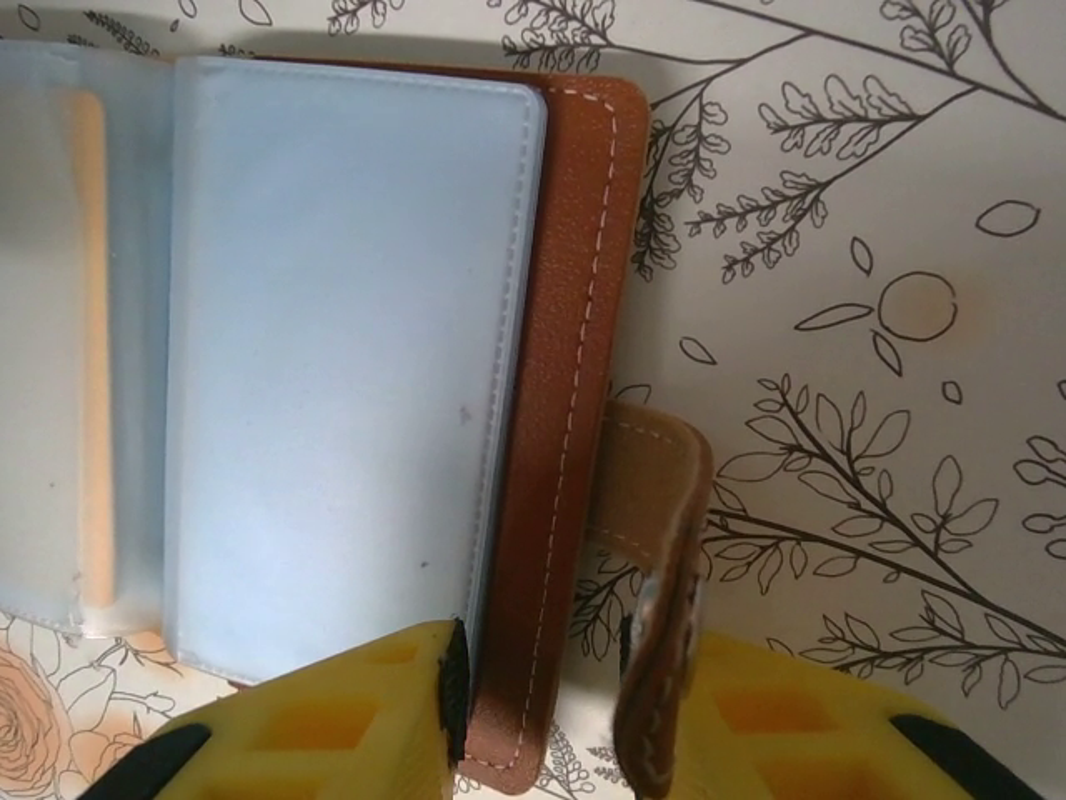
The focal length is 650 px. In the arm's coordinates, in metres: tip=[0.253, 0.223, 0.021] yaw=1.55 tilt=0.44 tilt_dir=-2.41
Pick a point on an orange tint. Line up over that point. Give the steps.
Orange tint: at (92, 334)
Spot straight below the gripper: (548, 643)
Gap right in the image ~ -0.077 m
Gap up in the image ~ 0.045 m
Image right, in the arm's axes = (cos(yaw), sin(yaw)) = (cos(1.55), sin(1.55)) = (0.021, 1.000)
Image up, in the arm's axes = (-sin(yaw), cos(yaw)) = (-1.000, 0.021)
Move = gap right * image right + gap up * image up = -0.077 * (0.021, 1.000) + 0.045 * (-1.000, 0.021) = (-0.047, -0.076) m
New position = tip + move = (0.253, 0.223) + (-0.047, -0.076) = (0.206, 0.147) m
Distance to move = sqrt((-0.047)**2 + (-0.076)**2) = 0.089 m
Already lined up (within 0.02 m)? 0.089 >= 0.02, so no
